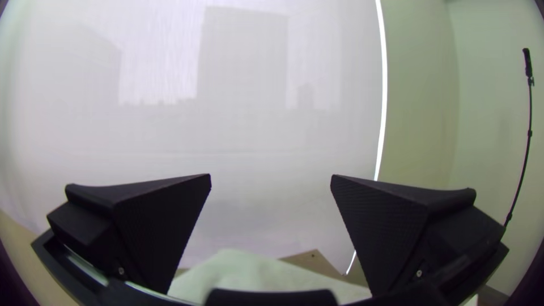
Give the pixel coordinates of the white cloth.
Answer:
[244,274]

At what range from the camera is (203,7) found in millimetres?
360

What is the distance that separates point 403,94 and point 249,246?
26.63 inches

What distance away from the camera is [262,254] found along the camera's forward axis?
473 mm

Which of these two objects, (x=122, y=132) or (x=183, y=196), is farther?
(x=122, y=132)

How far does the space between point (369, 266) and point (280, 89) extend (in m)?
0.41

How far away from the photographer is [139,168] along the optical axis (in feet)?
1.16

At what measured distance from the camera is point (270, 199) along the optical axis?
0.46 m

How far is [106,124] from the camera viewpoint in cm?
31.7

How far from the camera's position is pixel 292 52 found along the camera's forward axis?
0.44 m

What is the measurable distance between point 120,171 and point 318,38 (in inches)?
23.09

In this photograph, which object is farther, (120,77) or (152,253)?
(120,77)

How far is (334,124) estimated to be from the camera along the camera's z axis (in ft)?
1.65

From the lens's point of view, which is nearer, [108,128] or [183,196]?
[183,196]

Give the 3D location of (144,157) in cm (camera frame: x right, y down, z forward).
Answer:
(-27.9, 6.1, 35.7)

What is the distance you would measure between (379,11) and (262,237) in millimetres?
823

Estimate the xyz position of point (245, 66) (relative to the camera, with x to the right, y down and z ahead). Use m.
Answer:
(-0.059, -0.140, 0.411)

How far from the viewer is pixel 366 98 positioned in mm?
535
